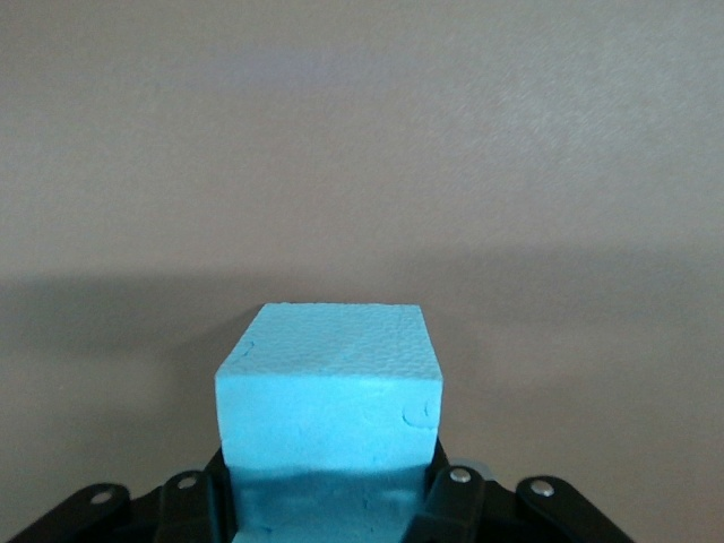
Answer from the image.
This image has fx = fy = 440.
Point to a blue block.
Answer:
column 327, row 390
